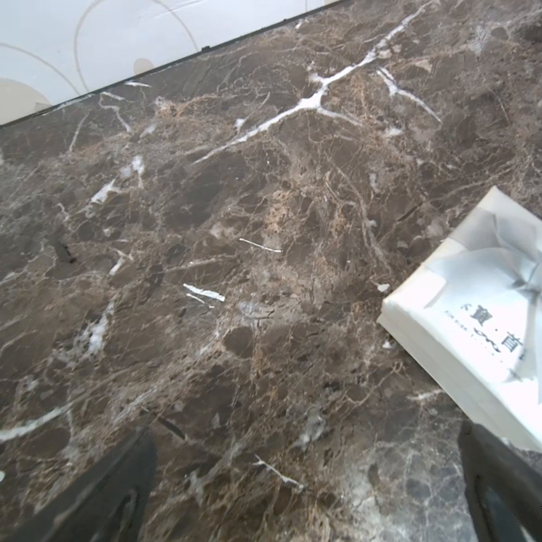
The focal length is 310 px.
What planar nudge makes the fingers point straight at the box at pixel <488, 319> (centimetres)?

Just 7.7 cm to the right and 1.1 cm up.

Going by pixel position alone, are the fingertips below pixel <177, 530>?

No.

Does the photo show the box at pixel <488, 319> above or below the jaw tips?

In the photo, the box at pixel <488, 319> is above the jaw tips.

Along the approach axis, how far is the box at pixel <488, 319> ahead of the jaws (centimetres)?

4.5 cm more.

